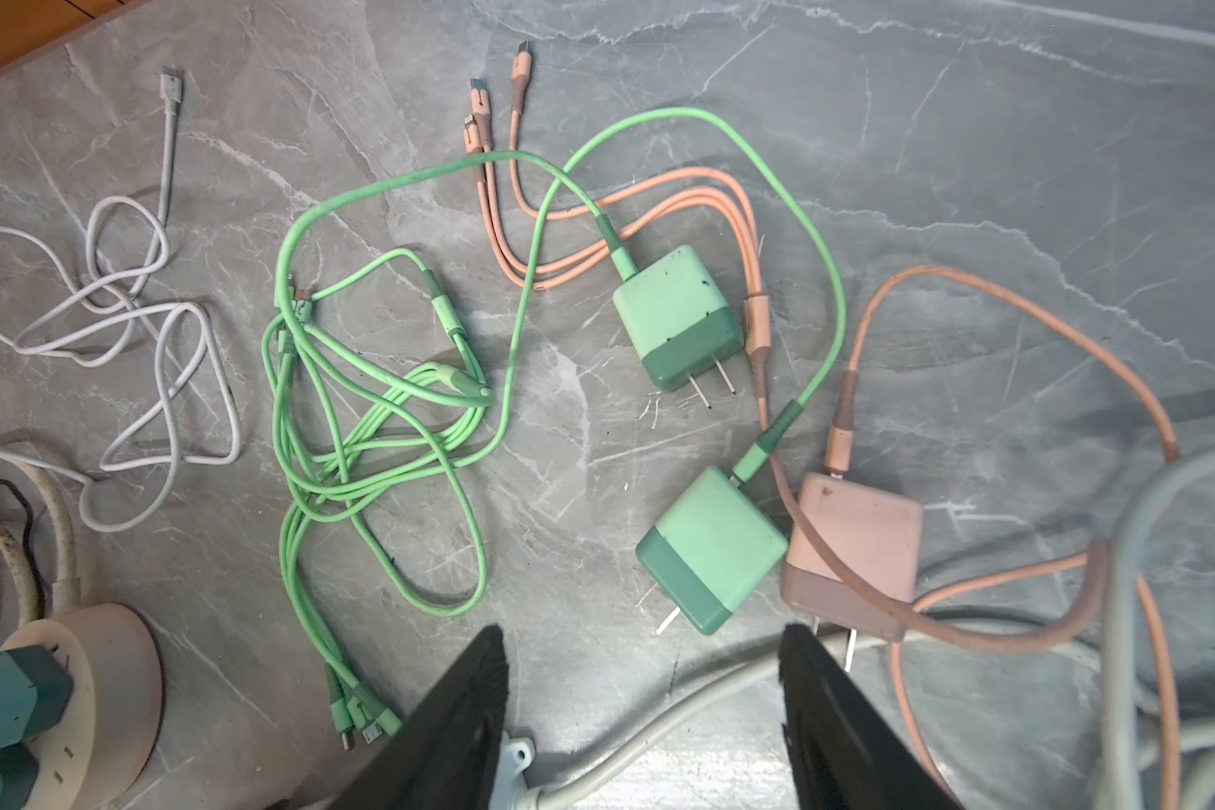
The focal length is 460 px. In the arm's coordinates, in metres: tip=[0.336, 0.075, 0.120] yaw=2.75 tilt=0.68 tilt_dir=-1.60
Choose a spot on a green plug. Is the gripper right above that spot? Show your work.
Green plug: pixel (712, 549)
Spot straight below the gripper: (699, 563)
Gap right in the picture: about 0.004 m
Gap up in the picture: about 0.005 m
Picture right, in the arm's axes = (cos(yaw), sin(yaw)) = (cos(2.75), sin(2.75)) = (-0.924, 0.382)
Picture up, in the arm's axes = (-sin(yaw), cos(yaw)) = (-0.382, -0.924)
Move = gap right * picture right + gap up * picture up = 0.004 * (-0.924, 0.382) + 0.005 * (-0.382, -0.924) = (-0.006, -0.003) m
Goal = tip + move = (0.336, 0.075) + (-0.006, -0.003) = (0.330, 0.072) m
Length of the move = sqrt((-0.006)^2 + (-0.003)^2) = 0.007 m
Lined up (within 0.02 m)? 0.007 < 0.02, so yes
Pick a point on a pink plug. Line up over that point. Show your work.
Pink plug: pixel (856, 549)
Spot straight below the gripper: (699, 563)
Gap right in the picture: about 0.055 m
Gap up in the picture: about 0.006 m
Picture right, in the arm's axes = (cos(yaw), sin(yaw)) = (cos(2.75), sin(2.75)) = (-0.924, 0.382)
Picture up, in the arm's axes = (-sin(yaw), cos(yaw)) = (-0.382, -0.924)
Move = gap right * picture right + gap up * picture up = 0.055 * (-0.924, 0.382) + 0.006 * (-0.382, -0.924) = (-0.053, 0.015) m
Goal = tip + move = (0.336, 0.075) + (-0.053, 0.015) = (0.283, 0.090) m
Length of the move = sqrt((-0.053)^2 + 0.015^2) = 0.055 m
Lined up before moving (within 0.02 m)? 0.055 >= 0.02, so no
